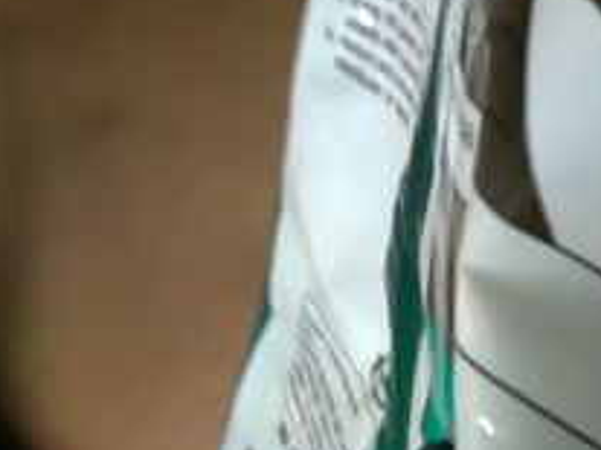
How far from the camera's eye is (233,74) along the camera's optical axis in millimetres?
377

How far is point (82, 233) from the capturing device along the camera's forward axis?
1.460 ft

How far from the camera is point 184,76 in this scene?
0.40 metres

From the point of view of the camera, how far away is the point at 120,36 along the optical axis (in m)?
0.42

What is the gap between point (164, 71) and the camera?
40.2 cm

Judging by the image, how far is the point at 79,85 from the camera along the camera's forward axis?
437 millimetres

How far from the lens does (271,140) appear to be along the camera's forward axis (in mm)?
369

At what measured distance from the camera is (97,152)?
43.4 centimetres

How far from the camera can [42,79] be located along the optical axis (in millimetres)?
453

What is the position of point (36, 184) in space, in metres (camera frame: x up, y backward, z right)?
(0.019, -0.464, -0.118)
